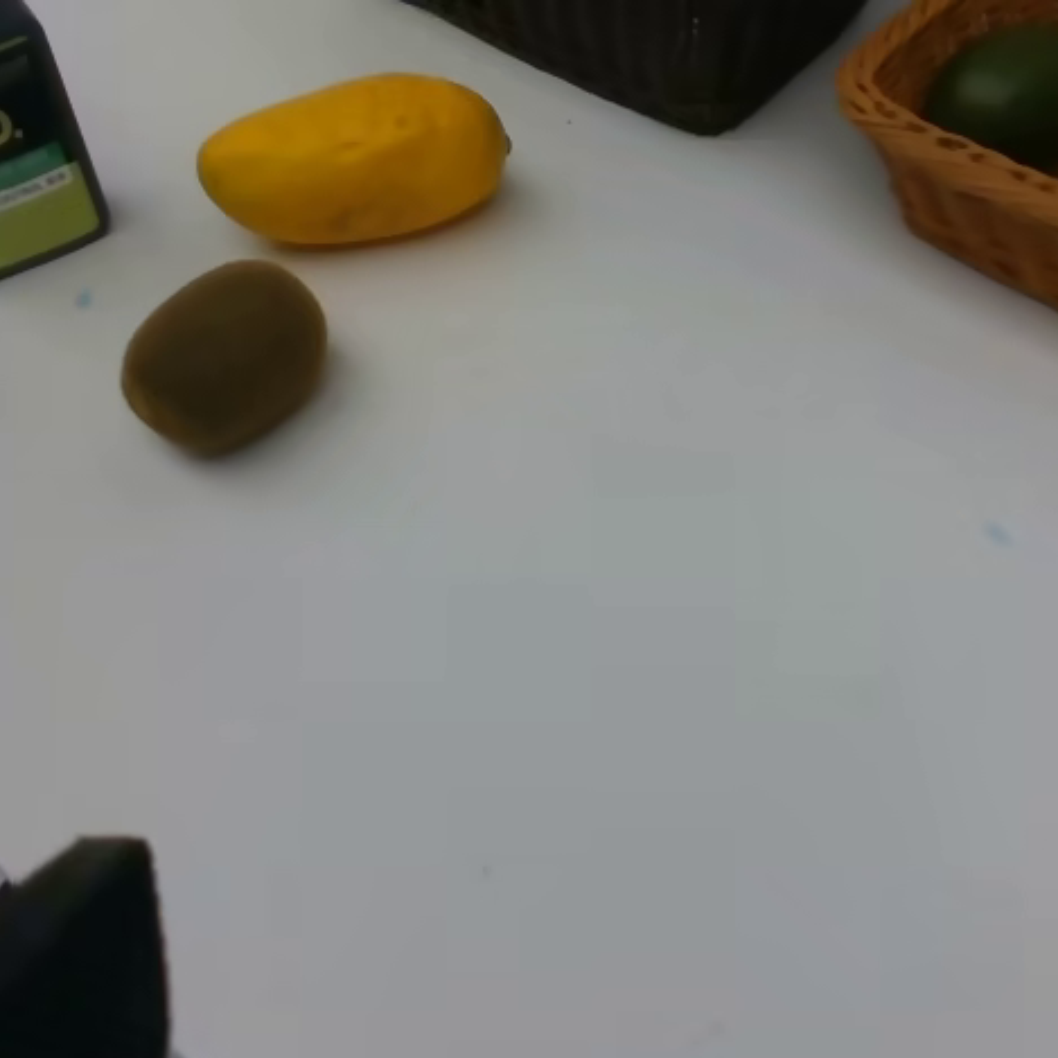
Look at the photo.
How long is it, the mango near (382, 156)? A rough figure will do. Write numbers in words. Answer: Eleven centimetres.
